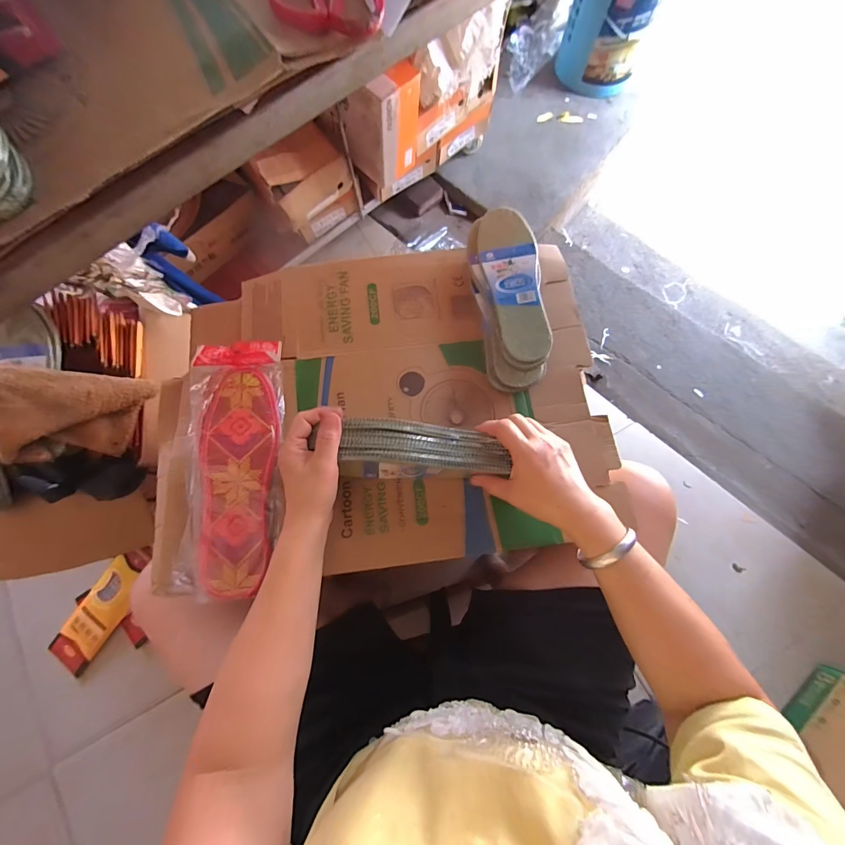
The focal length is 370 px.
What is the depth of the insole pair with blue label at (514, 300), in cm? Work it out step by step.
Opposite edges: (496, 209), (525, 389)
True size ≈ 24.1 cm
Size in pixels = √((525 − 496)² + (389 − 209)²) = 182 px
Distance from the camera = focal length × true size ÷ size in pixels = 370 × 24.1 ÷ 182 = 49.0 cm
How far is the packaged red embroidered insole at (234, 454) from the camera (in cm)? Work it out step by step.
Opposite edges: (239, 342), (221, 599)
True size ≈ 30.3 cm
Size in pixels = √((239 − 221)² + (599 − 342)²) = 258 px
Distance from the camera = focal length × true size ÷ size in pixels = 370 × 30.3 ÷ 258 = 43.5 cm
